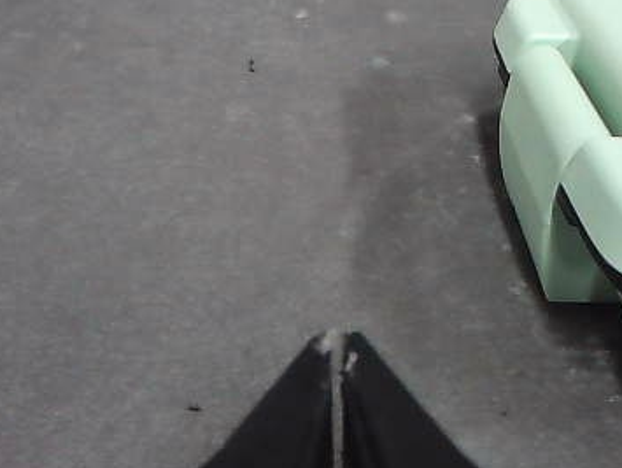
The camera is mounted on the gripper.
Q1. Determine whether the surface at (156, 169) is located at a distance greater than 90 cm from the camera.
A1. no

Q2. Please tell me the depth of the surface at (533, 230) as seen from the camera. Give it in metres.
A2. Roughly 0.302 m.

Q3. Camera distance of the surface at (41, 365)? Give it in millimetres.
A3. It's about 275 mm away.

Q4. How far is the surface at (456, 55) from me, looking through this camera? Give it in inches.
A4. It's roughly 18.7 in from the lens.

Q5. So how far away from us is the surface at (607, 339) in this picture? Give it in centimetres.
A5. Looks like 29.1 cm.

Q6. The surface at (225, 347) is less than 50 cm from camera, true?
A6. yes

